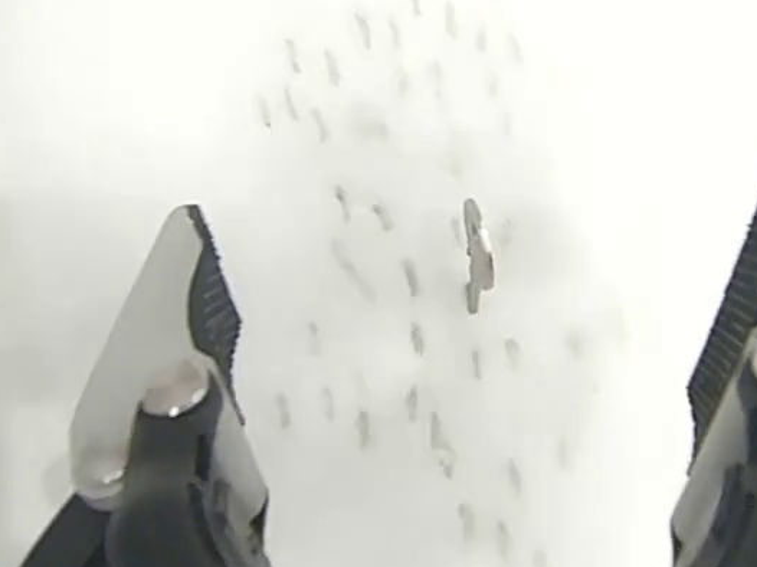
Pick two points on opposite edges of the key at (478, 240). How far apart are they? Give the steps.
Real span ≈ 2.3 cm
Opposite edges: (477, 203), (480, 299)
Span in pixels = sqrt((480 - 477)^2 + (299 - 203)^2) = 96 px
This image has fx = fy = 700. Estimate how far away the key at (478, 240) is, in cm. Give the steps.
Distance = focal length * real span / span in pixels = 700 * 2.3 / 96 = 16.8 cm
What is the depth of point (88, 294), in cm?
13.9
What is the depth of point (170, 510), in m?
0.072
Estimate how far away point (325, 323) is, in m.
0.153
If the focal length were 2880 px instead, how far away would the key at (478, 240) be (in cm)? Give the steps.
Distance = focal length * real span / span in pixels = 2880 * 2.3 / 96 = 69.0 cm
